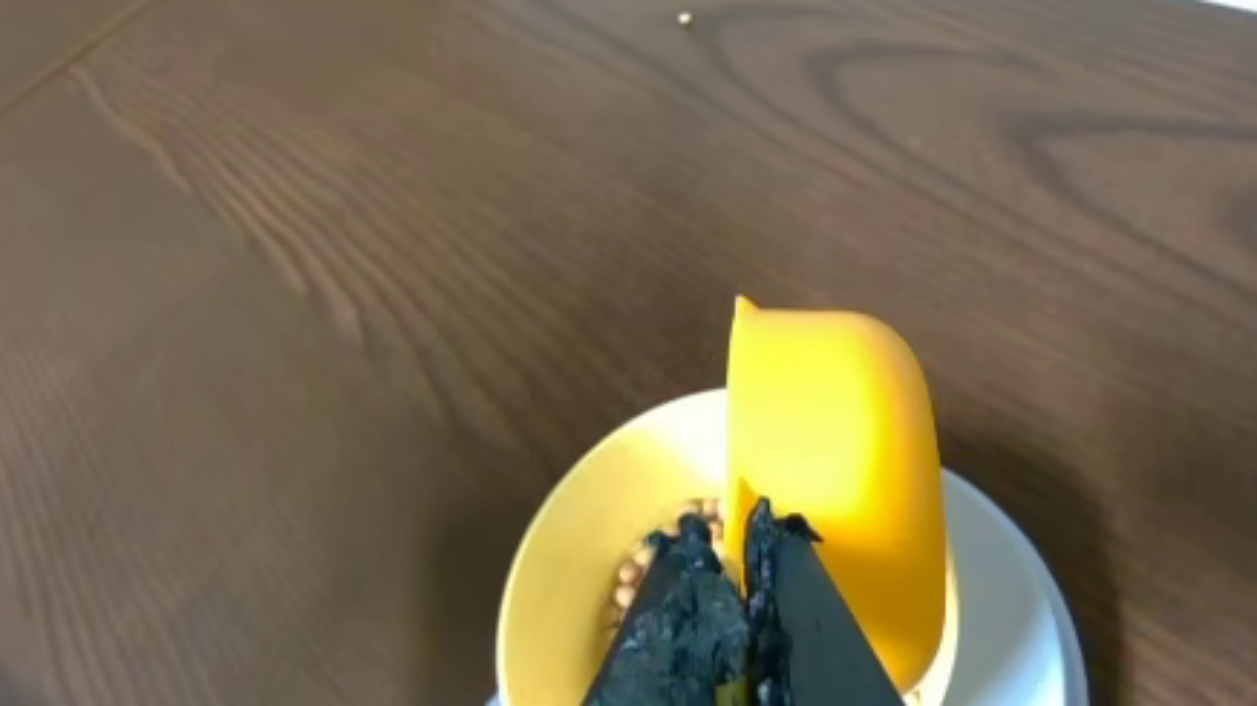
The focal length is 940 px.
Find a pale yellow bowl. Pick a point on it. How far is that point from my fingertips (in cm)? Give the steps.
Where the fingertips would meet: at (703, 617), depth ~ 9.5 cm
Pale yellow bowl: at (653, 465), depth ~ 27.2 cm
Forward = object depth - fingertip depth = 27.2 - 9.5 = 17.7 cm
Right of the fingertips ~ -1.5 cm
Down from the fingertips ~ 2.1 cm
Distance = sqrt(forward**2 + right**2 + down**2) = sqrt(17.7**2 + (-1.5)**2 + 2.1**2) = 17.9 cm
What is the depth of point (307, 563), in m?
0.38
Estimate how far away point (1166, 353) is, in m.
0.32
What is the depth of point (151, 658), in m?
0.37
